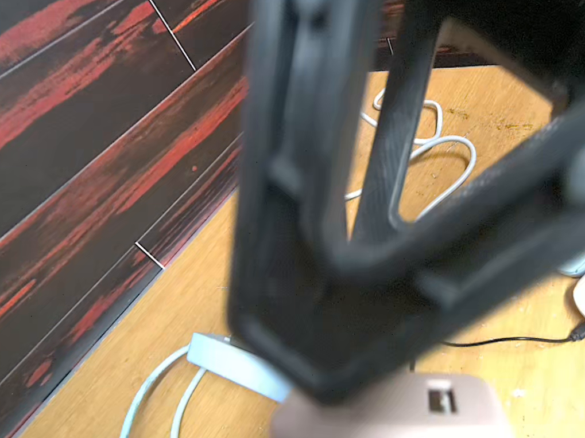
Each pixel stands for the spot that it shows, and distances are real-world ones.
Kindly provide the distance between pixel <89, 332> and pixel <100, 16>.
It comes to 37.2 centimeters.
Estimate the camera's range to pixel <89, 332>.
Roughly 57.8 centimeters from the viewpoint.
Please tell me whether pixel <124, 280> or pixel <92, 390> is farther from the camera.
Pixel <124, 280>, it's more distant.
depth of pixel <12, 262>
Roughly 51.5 centimeters from the viewpoint.
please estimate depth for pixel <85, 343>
It's roughly 57.8 centimeters from the lens.
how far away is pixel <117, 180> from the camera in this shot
Depth: 57.9 centimeters.
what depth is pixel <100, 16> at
Depth: 54.5 centimeters.
